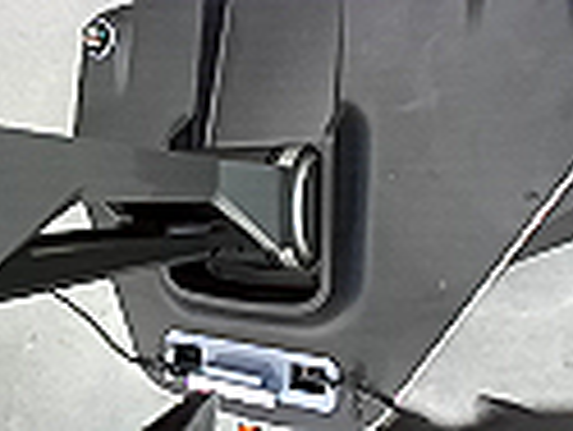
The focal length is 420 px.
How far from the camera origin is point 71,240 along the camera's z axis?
0.779ft

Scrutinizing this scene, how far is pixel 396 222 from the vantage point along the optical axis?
0.399 m

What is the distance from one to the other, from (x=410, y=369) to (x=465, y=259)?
0.115m

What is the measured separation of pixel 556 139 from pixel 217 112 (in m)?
0.386

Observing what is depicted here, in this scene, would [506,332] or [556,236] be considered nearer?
[556,236]

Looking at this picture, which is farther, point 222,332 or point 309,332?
point 222,332

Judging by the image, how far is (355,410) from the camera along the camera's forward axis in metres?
0.407

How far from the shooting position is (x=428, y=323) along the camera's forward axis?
1.252ft

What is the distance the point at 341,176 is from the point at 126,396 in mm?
815

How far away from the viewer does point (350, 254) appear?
412 mm

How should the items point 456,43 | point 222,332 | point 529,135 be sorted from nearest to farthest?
point 529,135 < point 456,43 < point 222,332

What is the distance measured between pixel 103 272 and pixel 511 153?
1.139 feet

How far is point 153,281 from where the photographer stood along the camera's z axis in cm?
53.2

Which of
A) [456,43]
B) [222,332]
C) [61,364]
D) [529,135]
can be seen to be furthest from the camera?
[61,364]

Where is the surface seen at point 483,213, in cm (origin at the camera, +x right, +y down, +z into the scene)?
(17.9, -0.2, 37.4)

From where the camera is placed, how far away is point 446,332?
1.230 ft

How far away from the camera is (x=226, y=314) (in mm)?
480

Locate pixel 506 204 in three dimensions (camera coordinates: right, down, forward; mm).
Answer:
(196, -10, 368)

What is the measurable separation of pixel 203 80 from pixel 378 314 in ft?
1.193

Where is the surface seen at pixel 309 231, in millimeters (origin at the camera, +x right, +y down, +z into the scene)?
(21, 15, 378)

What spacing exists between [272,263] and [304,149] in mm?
113

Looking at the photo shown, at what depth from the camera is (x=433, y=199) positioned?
390 millimetres
